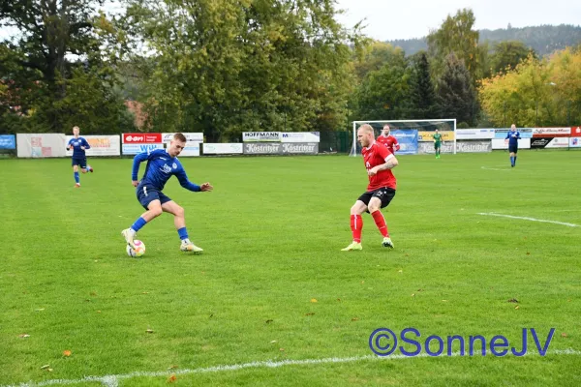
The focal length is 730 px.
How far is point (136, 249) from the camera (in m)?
10.06
